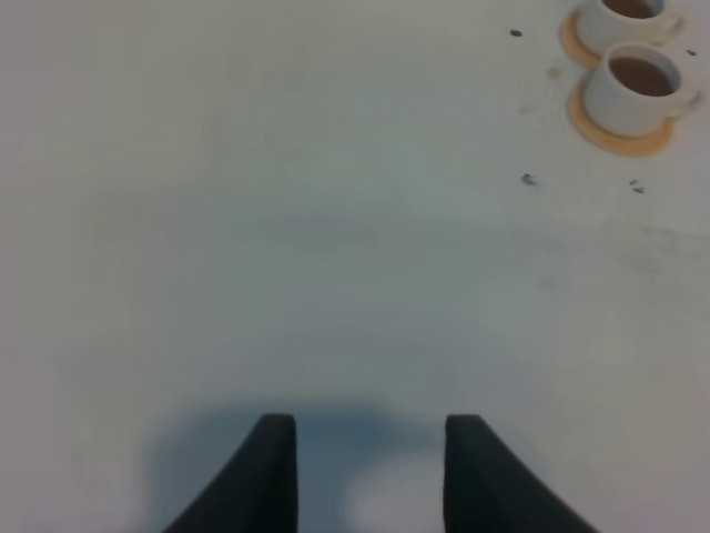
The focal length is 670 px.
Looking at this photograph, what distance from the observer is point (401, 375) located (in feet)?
1.146

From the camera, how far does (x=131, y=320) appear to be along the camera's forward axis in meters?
0.354

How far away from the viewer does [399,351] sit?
357mm

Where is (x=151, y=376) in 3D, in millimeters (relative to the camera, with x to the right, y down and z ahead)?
(-105, 53, 338)

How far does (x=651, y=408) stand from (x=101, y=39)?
0.417 meters

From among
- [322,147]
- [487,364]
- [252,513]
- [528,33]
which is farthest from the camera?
[528,33]

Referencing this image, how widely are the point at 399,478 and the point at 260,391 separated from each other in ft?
0.265

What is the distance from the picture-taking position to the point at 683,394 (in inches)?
14.05

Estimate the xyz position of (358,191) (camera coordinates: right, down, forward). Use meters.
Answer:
(-0.001, -0.049, 0.415)

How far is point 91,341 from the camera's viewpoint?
346mm

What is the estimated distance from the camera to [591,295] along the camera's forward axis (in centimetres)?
38.7

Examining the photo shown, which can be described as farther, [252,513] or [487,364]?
[487,364]

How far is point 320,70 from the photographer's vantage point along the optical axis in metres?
0.470

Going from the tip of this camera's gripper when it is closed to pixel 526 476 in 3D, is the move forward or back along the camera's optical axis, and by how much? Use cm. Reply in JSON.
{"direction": "back", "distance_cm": 3.0}

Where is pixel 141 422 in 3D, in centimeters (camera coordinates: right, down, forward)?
(-10.5, 7.3, 32.5)

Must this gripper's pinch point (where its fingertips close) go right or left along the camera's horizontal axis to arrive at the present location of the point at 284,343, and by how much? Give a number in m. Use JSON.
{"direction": "left", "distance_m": 0.044}

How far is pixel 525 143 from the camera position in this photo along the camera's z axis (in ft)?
1.478

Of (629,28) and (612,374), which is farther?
(629,28)

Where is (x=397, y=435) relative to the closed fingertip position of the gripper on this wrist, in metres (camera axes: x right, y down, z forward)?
(0.015, 0.051, 0.208)

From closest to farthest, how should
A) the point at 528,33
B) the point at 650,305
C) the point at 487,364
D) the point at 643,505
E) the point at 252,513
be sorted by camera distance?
the point at 252,513 → the point at 643,505 → the point at 487,364 → the point at 650,305 → the point at 528,33

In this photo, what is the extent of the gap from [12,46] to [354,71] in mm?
230

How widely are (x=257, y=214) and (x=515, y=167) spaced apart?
0.557ft

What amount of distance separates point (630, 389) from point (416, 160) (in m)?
0.187

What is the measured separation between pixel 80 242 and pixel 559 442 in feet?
0.908

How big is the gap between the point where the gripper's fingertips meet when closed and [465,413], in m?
0.226

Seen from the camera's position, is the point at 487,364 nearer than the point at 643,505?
No

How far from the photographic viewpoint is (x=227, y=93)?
449 mm
